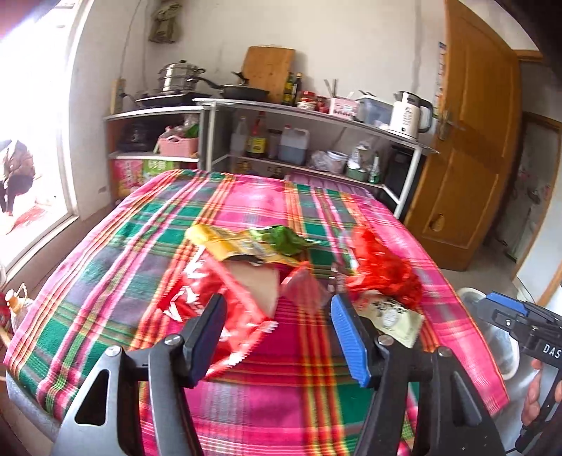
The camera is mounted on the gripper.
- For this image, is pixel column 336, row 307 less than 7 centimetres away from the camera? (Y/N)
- N
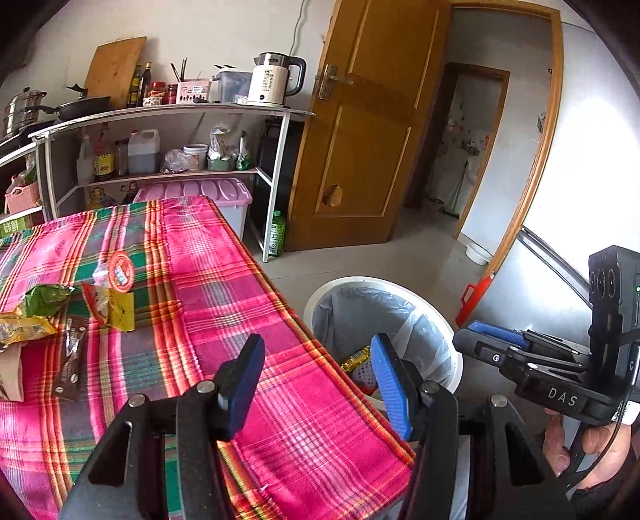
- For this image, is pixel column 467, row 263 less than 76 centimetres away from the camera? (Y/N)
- N
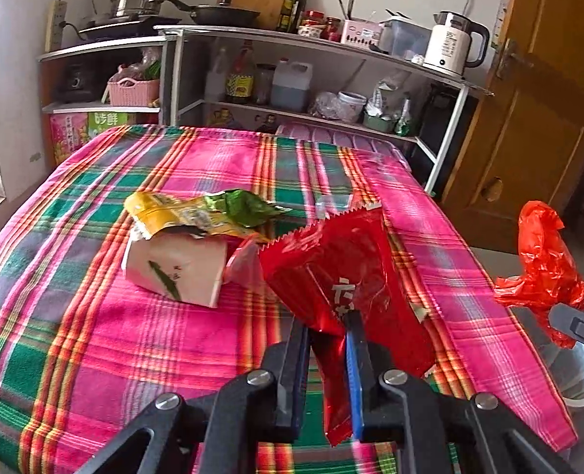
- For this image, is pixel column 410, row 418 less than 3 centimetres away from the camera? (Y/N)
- N
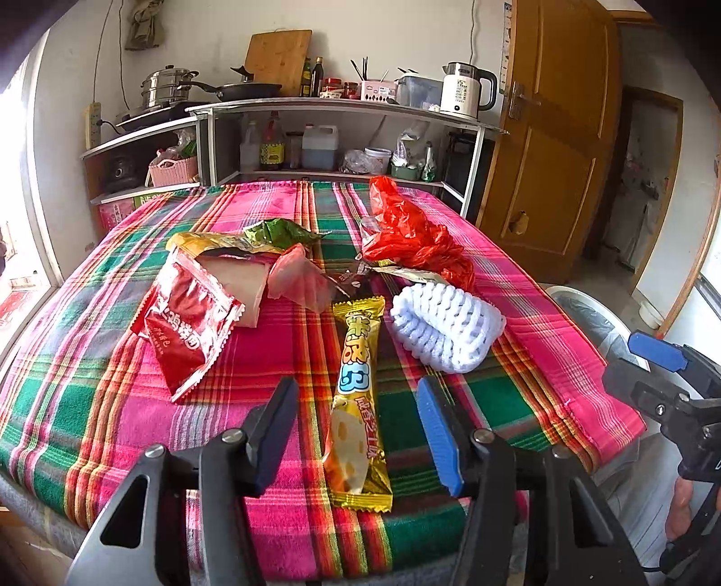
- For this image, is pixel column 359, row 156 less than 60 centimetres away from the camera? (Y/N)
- N
